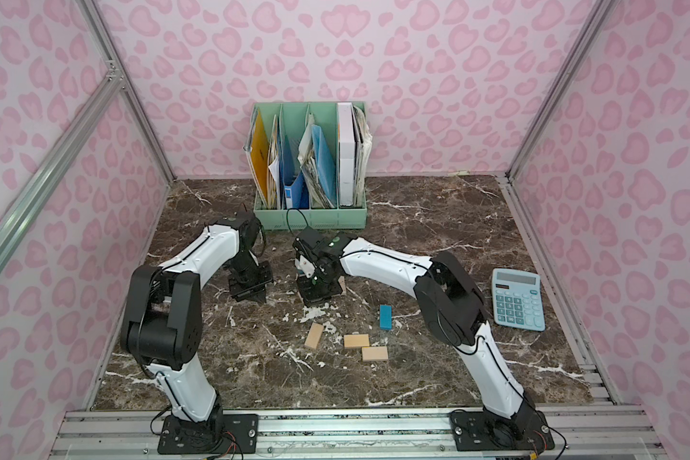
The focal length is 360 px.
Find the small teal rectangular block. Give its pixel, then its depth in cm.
(386, 312), 91.5 cm
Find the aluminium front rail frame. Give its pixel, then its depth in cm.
(99, 440), 74.8 cm
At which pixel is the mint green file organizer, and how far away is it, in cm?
(310, 158), 95.9 cm
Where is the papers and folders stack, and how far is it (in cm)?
(298, 163), 96.0 cm
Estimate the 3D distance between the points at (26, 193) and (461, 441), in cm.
97.8
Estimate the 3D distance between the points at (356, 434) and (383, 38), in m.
0.94
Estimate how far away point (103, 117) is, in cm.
94.5
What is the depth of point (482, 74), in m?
1.00
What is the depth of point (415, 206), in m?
1.16
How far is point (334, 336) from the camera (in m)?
0.89
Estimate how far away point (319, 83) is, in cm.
102.2
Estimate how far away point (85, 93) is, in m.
0.85
